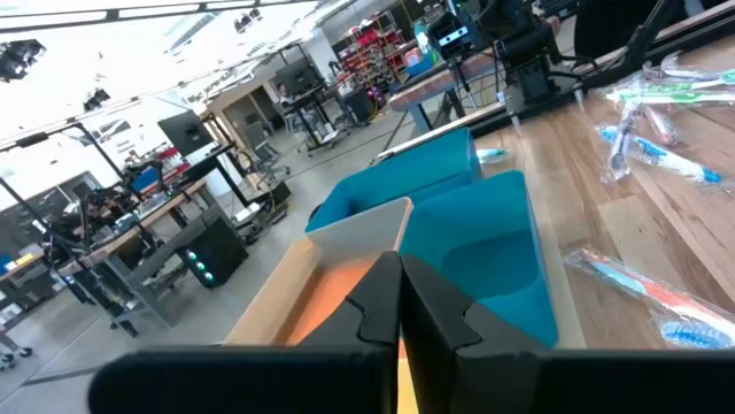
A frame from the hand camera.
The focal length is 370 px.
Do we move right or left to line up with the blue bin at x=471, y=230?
Right
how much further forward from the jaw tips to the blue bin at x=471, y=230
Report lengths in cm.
29.3 centimeters
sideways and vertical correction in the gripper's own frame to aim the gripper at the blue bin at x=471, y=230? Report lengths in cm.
10.4 centimeters right / 11.0 centimeters down
